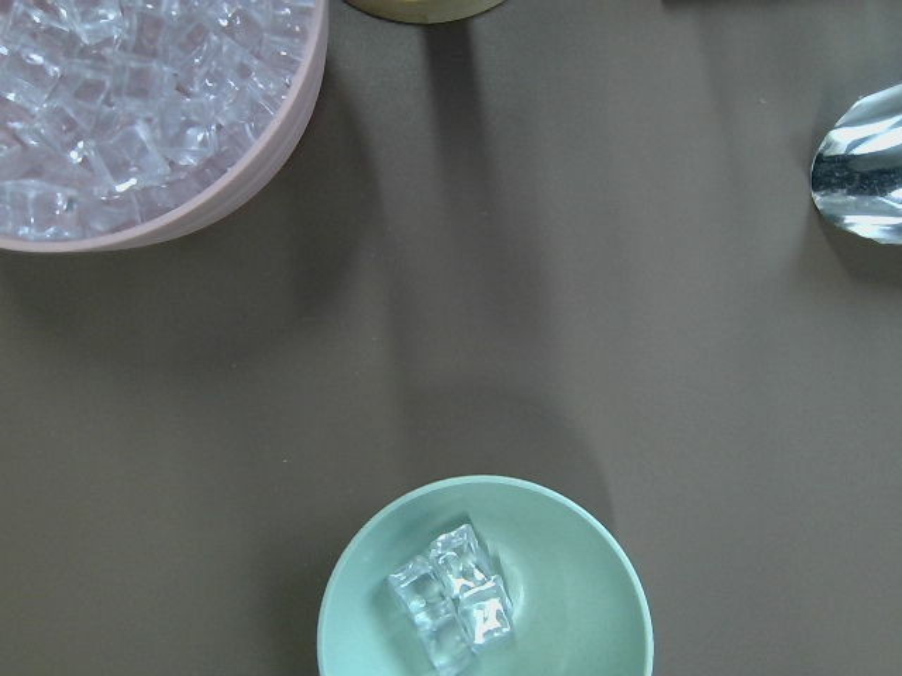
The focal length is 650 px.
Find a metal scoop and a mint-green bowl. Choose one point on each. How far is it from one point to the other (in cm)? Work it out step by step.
Metal scoop: at (864, 148), depth ≈ 30.8 cm
Mint-green bowl: at (564, 564), depth ≈ 30.8 cm
Offset across the image ≈ 24.3 cm
Depth offset = 30.8 - 30.8 = 0.0 cm
Total distance = √(offset across the image² + depth offset²) = √(24.3² + 0.0²) = 24.3 cm
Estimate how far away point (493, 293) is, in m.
0.325
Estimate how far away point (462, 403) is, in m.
0.324
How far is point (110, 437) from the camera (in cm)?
32.9
